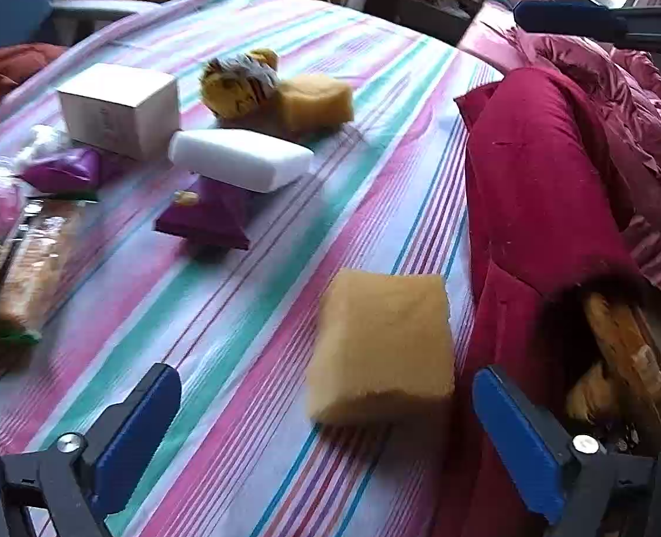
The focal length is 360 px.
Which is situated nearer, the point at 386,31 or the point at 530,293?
the point at 530,293

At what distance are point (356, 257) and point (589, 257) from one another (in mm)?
139

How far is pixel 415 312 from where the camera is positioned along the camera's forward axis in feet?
0.517

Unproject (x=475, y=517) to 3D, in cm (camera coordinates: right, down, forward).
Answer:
(5.9, 10.3, 11.2)

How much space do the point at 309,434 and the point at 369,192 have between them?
0.170m

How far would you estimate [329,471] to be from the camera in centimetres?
14.3

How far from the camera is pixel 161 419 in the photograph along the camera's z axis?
91 mm

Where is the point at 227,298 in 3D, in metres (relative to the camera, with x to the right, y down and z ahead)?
(-0.055, 0.016, 0.186)

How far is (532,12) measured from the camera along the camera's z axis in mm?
128

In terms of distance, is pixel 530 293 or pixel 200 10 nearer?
pixel 530 293

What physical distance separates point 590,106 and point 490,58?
2.314 ft

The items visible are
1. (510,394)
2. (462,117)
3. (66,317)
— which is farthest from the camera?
(462,117)

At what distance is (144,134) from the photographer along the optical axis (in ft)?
0.739

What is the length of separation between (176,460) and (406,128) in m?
0.320

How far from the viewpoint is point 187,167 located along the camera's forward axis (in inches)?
6.62

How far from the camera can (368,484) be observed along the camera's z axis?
0.142 m

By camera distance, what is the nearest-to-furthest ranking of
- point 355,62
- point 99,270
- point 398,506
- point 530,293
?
point 530,293
point 398,506
point 99,270
point 355,62

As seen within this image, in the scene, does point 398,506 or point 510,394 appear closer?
point 510,394

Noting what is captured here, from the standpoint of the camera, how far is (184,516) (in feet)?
0.383

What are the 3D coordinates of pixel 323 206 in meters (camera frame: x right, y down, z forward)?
(-0.004, -0.041, 0.238)

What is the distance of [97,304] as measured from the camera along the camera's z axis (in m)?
0.167

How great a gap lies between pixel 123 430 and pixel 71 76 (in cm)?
43.7

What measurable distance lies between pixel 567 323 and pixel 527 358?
20 millimetres
